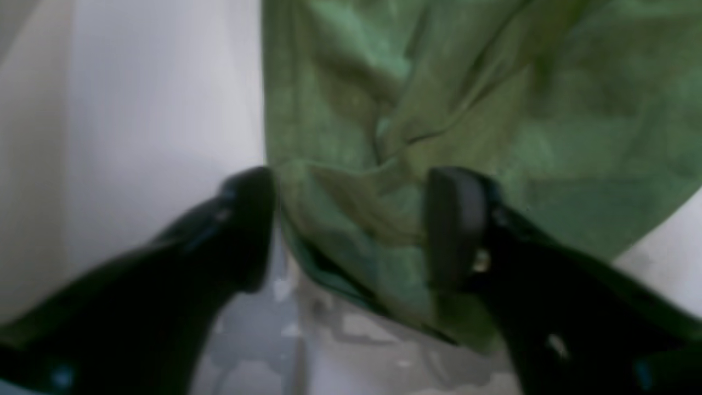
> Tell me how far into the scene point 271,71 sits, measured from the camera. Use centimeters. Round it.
13 centimeters.
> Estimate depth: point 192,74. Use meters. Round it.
0.16 meters.
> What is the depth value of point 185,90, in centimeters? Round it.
16 centimeters.
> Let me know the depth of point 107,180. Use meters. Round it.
0.19 meters.
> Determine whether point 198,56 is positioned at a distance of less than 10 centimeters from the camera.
No.
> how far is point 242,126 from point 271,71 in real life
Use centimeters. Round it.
4 centimeters.
